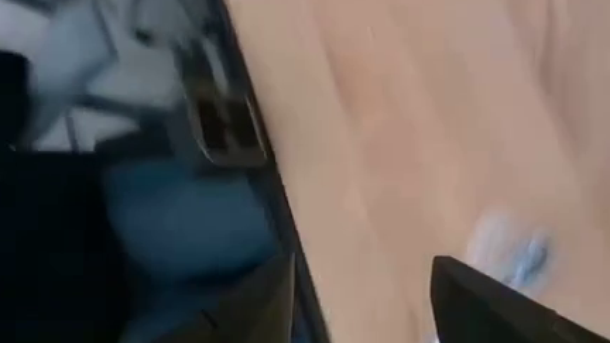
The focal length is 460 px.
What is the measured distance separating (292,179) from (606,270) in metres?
0.171

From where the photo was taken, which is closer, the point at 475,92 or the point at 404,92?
the point at 475,92

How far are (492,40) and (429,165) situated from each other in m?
0.065

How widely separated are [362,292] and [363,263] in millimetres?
16

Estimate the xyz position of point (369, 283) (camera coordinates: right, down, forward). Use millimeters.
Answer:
(35, 61, 246)

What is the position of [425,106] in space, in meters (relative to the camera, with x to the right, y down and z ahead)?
(0.061, -0.032, 0.229)

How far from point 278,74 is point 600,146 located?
7.27 inches

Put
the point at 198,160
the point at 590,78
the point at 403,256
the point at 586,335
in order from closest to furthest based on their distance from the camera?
the point at 586,335, the point at 590,78, the point at 403,256, the point at 198,160

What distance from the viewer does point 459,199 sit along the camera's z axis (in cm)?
21.6

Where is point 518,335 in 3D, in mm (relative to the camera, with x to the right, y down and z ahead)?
(31, 24, 64)

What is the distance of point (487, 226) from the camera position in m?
0.207

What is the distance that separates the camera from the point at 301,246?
277mm

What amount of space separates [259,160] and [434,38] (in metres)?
0.120

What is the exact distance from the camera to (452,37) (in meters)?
0.222

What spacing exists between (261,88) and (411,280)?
15.5 centimetres

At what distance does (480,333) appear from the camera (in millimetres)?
76

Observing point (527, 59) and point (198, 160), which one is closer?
point (527, 59)

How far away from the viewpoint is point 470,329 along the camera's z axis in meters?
0.080

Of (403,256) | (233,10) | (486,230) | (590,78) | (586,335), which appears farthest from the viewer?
(233,10)

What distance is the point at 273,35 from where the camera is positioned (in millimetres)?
298

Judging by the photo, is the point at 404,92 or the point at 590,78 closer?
the point at 590,78

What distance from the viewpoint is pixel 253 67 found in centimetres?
30.8

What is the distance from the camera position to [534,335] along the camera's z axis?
0.064 meters
